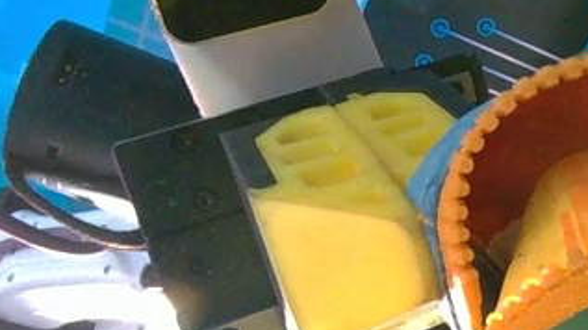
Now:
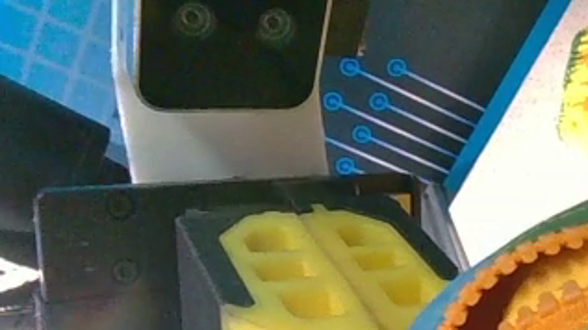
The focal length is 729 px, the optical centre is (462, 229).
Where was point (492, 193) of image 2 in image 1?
hidden
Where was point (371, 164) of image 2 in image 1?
hidden
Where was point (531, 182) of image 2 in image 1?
out of view
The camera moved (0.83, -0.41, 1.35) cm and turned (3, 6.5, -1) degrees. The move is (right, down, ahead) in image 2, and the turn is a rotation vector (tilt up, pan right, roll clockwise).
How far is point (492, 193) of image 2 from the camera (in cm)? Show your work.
In image 1: hidden, so can't triangulate
Estimated depth ≈ 60.1 cm
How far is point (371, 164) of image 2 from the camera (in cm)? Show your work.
In image 1: hidden, so can't triangulate
Estimated depth ≈ 71.6 cm
